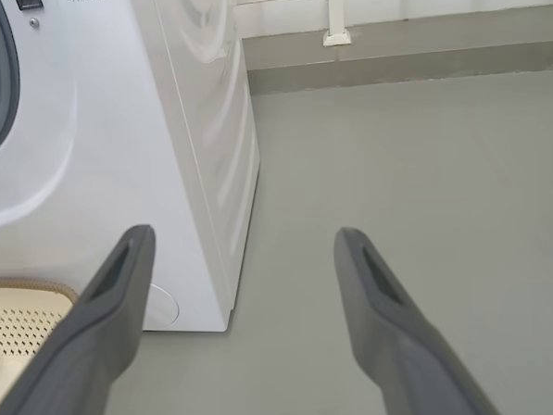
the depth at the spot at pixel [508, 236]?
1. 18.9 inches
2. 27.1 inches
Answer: 2
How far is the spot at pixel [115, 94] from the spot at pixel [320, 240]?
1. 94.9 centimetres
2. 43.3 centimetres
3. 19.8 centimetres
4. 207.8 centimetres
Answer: 2
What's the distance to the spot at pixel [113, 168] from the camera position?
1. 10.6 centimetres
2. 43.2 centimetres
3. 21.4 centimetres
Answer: 2
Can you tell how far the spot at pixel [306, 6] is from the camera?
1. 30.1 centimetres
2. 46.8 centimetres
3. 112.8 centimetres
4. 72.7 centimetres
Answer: 3
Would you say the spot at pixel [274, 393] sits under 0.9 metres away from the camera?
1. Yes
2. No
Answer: 1
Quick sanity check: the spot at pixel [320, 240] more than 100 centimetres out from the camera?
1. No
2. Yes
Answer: 1
